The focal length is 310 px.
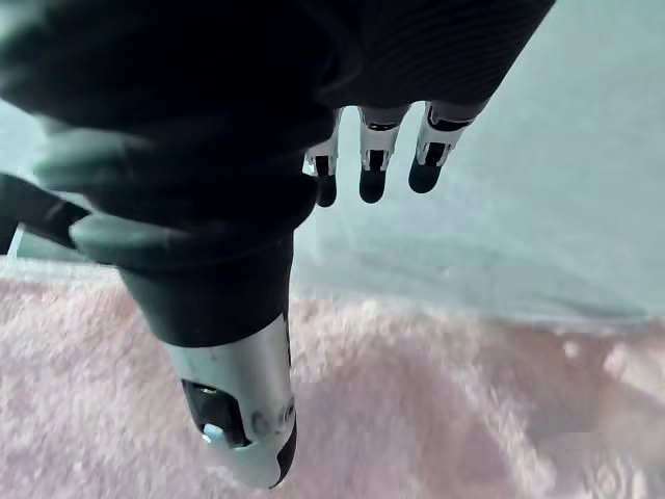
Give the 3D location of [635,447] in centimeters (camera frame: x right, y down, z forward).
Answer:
(17.6, 10.6, 17.2)

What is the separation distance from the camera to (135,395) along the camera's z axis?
180 mm

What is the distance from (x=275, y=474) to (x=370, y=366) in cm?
10.8

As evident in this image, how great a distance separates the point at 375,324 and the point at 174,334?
0.144 meters

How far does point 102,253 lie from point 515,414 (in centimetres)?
21.2

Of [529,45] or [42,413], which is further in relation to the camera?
[529,45]

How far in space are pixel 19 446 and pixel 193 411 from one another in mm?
185

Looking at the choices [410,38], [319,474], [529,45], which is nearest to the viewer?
[410,38]

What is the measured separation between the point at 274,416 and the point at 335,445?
0.393ft

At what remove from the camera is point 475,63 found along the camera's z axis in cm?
5.7

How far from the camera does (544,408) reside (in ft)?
0.586

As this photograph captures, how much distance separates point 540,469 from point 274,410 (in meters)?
0.181

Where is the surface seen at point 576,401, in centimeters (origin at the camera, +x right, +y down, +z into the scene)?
(14.4, 8.1, 17.9)

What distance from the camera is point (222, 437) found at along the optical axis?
0.073 meters

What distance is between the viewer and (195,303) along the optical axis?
0.059m

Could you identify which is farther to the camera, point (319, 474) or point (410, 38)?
point (319, 474)

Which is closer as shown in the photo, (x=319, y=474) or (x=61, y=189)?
(x=61, y=189)

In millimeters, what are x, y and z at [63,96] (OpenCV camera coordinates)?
(-33, -21, 39)

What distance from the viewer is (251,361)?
0.065 metres

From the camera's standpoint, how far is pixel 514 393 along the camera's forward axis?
18.1 centimetres

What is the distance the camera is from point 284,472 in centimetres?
9.0

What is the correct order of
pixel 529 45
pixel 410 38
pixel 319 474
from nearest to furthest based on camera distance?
pixel 410 38, pixel 319 474, pixel 529 45

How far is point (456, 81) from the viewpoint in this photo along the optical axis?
6.1cm
